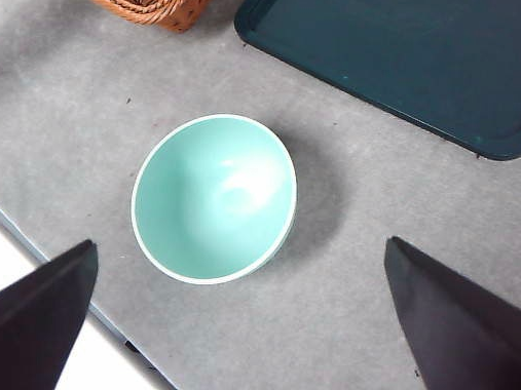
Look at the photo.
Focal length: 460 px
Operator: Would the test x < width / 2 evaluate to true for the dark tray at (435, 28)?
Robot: No.
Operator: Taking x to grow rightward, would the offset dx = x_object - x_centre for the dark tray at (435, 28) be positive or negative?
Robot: Positive.
